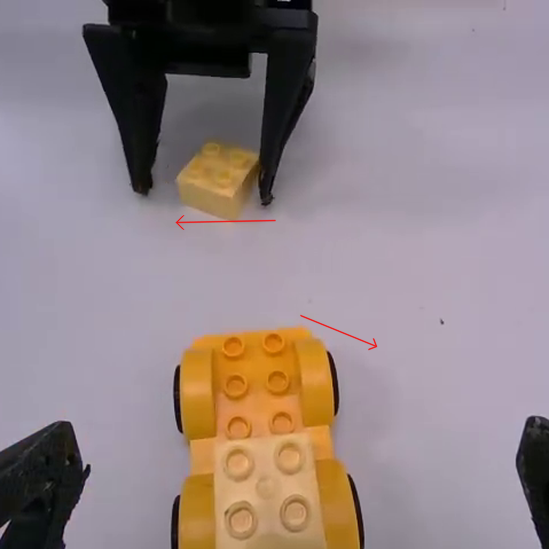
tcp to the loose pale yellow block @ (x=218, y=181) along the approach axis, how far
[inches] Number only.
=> 6.3
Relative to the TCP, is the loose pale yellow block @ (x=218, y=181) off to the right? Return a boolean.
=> false
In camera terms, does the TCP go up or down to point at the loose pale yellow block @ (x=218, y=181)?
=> up
